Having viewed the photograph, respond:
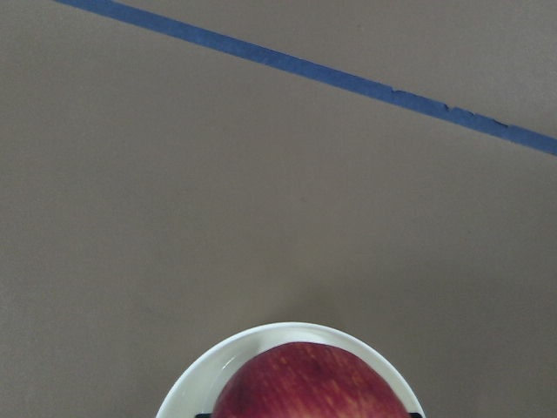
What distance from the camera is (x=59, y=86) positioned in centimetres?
22.4

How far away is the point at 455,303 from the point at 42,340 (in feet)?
0.732

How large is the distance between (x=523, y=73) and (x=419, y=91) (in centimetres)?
6.3

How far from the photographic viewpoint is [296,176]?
0.224 m

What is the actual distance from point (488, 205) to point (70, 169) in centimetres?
23.2

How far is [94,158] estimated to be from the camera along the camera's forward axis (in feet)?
0.727

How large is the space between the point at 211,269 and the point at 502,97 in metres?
0.192

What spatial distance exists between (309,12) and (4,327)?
240 millimetres

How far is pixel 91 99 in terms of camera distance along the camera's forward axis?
0.735 feet

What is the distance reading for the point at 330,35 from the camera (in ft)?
0.759

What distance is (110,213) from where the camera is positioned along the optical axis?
219 millimetres

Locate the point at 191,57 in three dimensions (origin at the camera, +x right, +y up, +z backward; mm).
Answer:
(-49, 86, -228)

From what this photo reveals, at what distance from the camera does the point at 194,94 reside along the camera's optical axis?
8.90 inches

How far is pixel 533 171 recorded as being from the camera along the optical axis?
0.229 m

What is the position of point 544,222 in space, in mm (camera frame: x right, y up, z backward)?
(150, -7, -227)

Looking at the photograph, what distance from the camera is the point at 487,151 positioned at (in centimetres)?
22.9

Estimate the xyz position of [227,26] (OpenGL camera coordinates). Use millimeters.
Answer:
(-29, 105, -230)

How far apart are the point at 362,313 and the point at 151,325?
4.46 inches
